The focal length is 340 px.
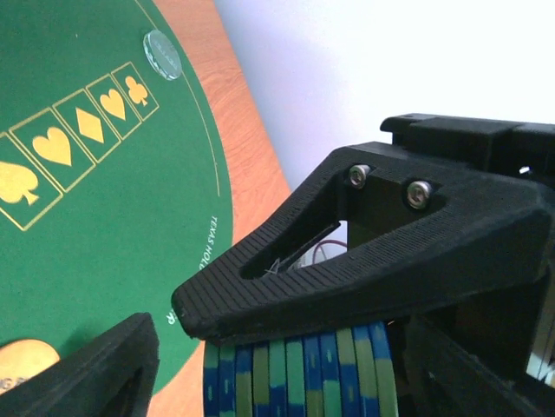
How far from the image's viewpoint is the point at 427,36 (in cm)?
63.6

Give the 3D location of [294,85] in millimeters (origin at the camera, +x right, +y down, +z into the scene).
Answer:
(43, -268, 735)

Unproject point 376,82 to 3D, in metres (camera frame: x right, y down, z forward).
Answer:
(0.210, -0.262, 0.695)

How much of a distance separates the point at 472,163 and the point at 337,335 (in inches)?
2.34

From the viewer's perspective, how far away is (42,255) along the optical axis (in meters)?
0.23

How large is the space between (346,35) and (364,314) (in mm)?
715

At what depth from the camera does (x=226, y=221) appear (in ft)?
1.59

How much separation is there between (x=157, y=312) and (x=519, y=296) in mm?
304

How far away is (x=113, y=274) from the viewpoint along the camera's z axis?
0.28m

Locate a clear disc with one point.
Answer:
(163,55)

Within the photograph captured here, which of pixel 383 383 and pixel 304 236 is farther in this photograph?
pixel 304 236

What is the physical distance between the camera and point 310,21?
670mm

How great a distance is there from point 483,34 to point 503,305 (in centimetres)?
71.1

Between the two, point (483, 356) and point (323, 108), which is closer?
point (483, 356)

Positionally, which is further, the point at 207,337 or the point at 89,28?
the point at 89,28

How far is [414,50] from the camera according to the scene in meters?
0.65

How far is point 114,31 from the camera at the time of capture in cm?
35.8

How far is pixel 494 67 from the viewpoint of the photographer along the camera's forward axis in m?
0.63
